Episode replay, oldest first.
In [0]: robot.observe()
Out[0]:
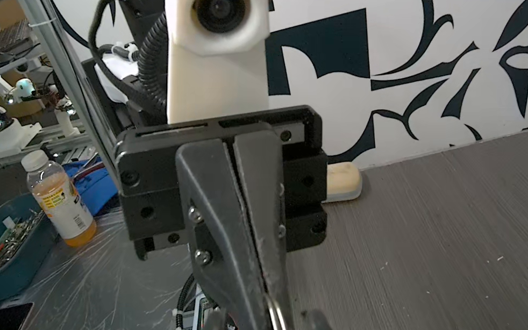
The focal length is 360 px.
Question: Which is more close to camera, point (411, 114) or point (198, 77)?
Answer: point (198, 77)

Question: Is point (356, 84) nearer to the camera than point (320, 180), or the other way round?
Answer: point (320, 180)

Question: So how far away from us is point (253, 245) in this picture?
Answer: 12.5 centimetres

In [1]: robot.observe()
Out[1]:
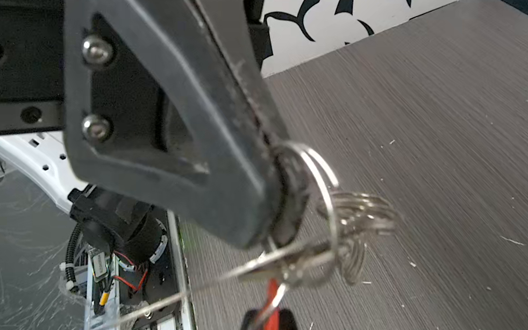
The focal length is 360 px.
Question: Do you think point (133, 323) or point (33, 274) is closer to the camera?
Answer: point (133, 323)

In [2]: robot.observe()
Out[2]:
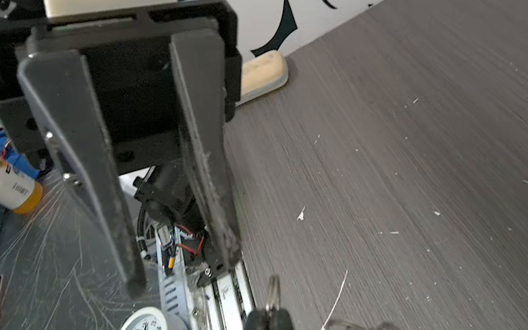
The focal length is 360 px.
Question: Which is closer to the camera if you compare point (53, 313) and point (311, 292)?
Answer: point (311, 292)

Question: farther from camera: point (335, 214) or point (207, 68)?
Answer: point (335, 214)

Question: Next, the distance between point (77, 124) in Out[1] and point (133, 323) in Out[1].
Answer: 40.1 centimetres

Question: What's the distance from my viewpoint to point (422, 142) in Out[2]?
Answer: 51.9 centimetres

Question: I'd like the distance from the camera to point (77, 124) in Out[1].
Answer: 10.4 centimetres

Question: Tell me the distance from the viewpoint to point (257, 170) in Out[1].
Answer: 6.4 centimetres

